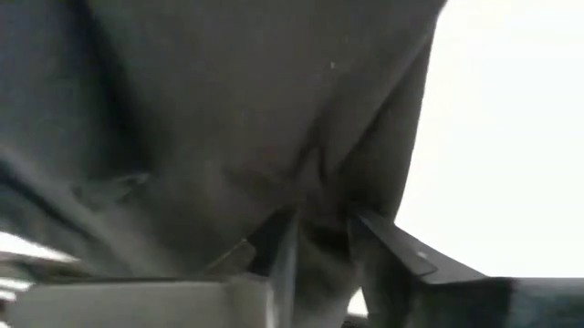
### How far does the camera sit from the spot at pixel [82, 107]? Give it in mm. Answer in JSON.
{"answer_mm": 107}

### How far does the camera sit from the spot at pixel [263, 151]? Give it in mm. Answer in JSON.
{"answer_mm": 109}

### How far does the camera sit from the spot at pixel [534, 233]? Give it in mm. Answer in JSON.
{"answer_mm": 121}

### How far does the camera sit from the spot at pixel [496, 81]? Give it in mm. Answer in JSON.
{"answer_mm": 94}

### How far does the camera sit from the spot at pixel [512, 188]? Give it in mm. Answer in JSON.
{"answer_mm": 112}

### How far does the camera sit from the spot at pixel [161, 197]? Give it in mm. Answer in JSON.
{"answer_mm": 129}

